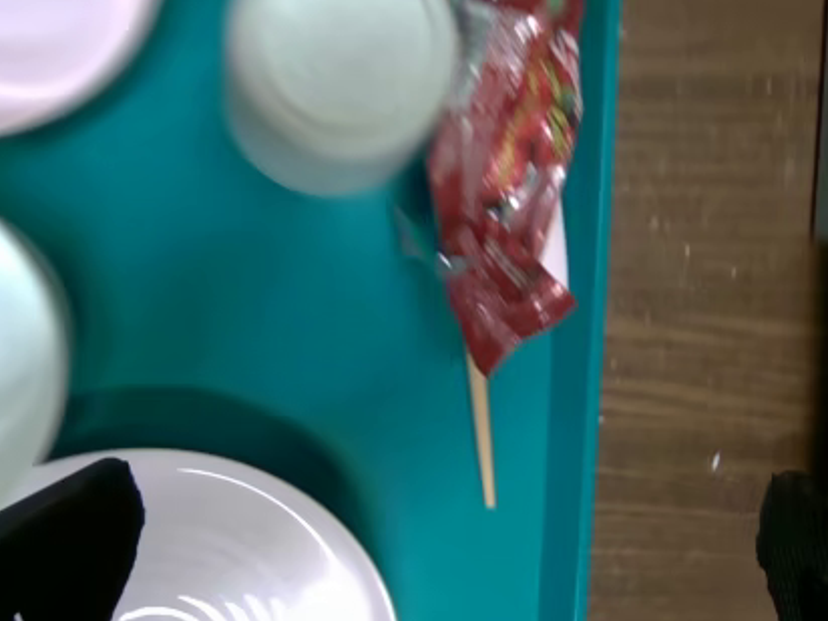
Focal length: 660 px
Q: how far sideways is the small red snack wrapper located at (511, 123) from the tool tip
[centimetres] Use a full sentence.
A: I need to move sideways to line up with the small red snack wrapper located at (511, 123), and the move is 2.0 centimetres to the right.
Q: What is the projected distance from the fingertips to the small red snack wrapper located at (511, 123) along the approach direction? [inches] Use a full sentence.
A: The approach depth from the fingertips to the small red snack wrapper located at (511, 123) is about 6.1 inches.
